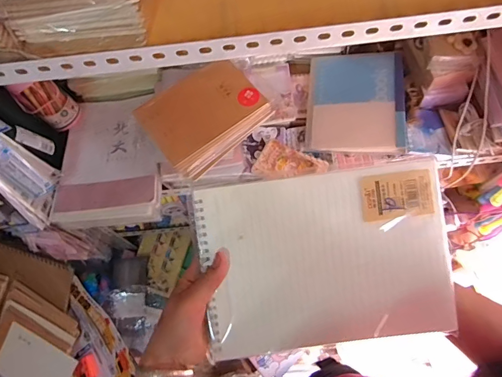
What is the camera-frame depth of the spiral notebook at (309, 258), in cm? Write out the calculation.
Edge pixels: (200, 265), (447, 234)
Actual size across the line of sight ≈ 25.3 cm
Apparent size = √((447 - 200)² + (265 - 234)²) = 249 px
Focal length ≈ 380 px
Distance from the camera = focal length · actual size / apparent size = 380 · 25.3 / 249 = 38.6 cm
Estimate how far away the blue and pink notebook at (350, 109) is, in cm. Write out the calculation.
Edge pixels: (356, 54), (356, 152)
Actual size across the line of sight ≈ 19.5 cm
Apparent size = 152 - 54 = 98 px
Distance from the camera = focal length · actual size / apparent size = 380 · 19.5 / 98 = 75.6 cm
